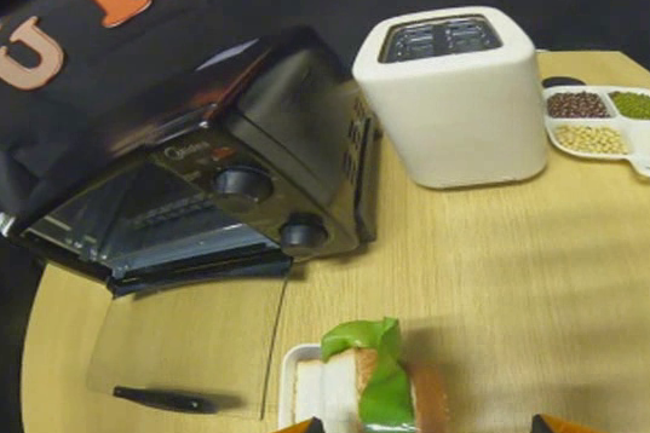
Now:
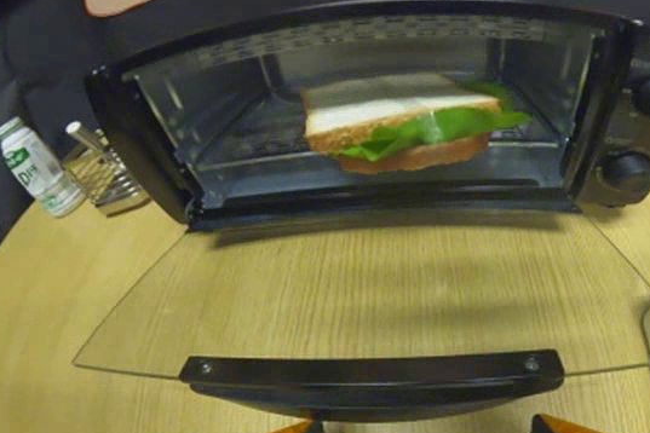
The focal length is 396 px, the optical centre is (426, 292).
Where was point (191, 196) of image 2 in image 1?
[105, 274]
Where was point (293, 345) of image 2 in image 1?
[157, 369]
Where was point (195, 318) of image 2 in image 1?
[124, 351]
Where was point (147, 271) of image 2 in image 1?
[105, 320]
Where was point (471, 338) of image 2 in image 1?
[226, 368]
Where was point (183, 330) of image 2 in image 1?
[119, 359]
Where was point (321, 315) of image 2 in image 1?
[167, 350]
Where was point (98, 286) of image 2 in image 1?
[87, 329]
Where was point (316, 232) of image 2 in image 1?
[171, 291]
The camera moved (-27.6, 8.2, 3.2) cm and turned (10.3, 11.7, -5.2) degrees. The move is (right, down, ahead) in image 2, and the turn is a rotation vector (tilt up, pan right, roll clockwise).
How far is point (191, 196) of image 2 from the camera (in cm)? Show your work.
In image 1: (105, 274)
Lens distortion: too large to triangulate
Estimated depth ~ 24.8 cm
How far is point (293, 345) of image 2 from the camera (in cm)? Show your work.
In image 1: (157, 369)
Lens distortion: too large to triangulate
Estimated depth ~ 22.6 cm
